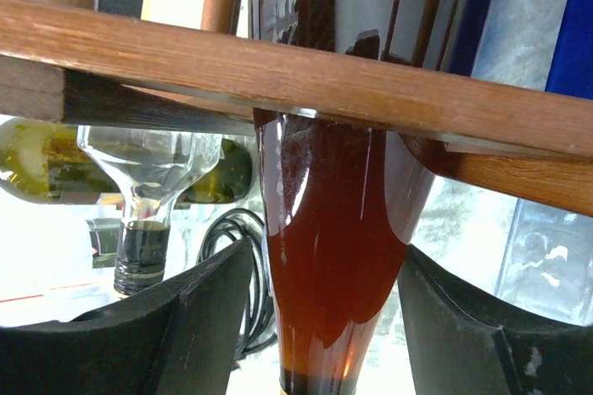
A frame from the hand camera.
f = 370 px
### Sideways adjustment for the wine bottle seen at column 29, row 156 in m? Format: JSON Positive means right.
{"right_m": -0.227}

